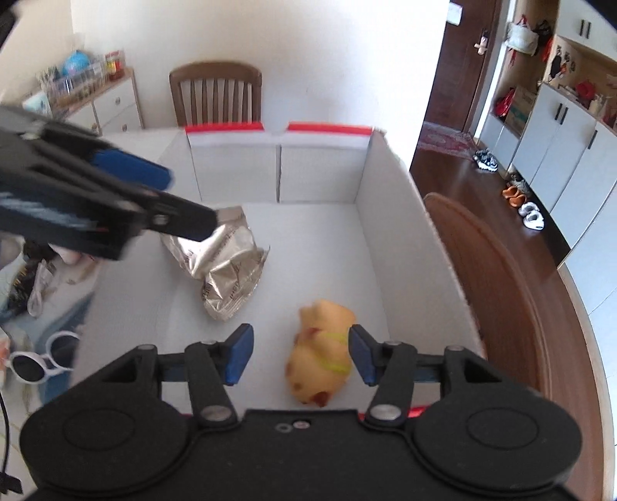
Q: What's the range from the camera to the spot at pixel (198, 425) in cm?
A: 5.2 centimetres.
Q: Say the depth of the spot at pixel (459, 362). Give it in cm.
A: 7.6 centimetres.
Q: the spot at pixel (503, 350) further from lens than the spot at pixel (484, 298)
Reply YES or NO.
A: NO.
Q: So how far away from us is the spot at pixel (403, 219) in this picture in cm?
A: 22.8 centimetres.
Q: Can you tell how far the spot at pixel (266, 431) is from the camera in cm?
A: 5.2 centimetres.
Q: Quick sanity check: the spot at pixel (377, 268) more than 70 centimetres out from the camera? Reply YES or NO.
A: NO.
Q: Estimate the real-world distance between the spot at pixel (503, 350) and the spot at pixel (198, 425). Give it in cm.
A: 31.2 centimetres.
